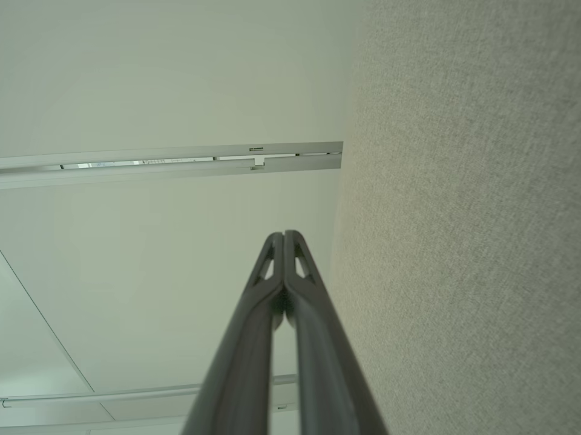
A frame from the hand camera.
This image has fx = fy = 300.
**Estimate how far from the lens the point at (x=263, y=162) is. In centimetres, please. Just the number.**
72.3

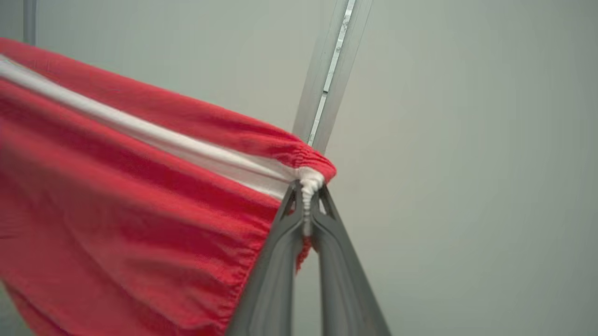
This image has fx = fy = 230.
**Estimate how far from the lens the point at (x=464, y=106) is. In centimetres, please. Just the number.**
41.0

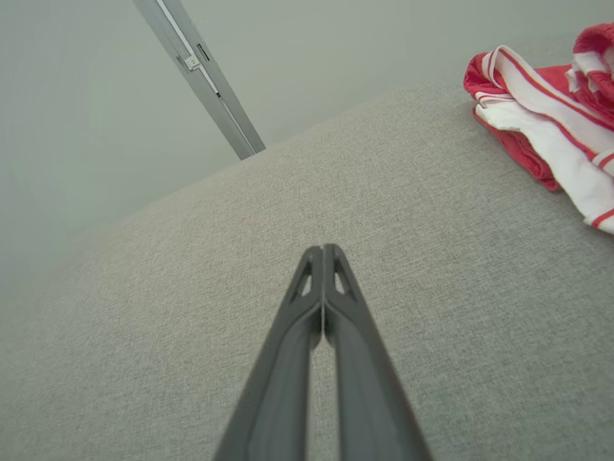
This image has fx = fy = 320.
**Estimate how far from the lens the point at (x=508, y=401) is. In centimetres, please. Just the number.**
13.8

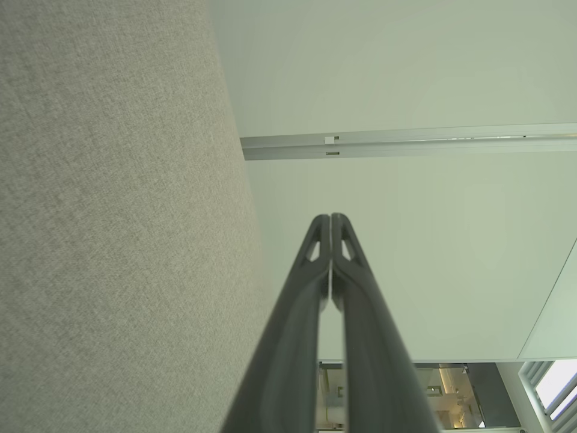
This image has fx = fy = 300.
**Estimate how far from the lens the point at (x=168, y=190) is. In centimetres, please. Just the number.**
24.7

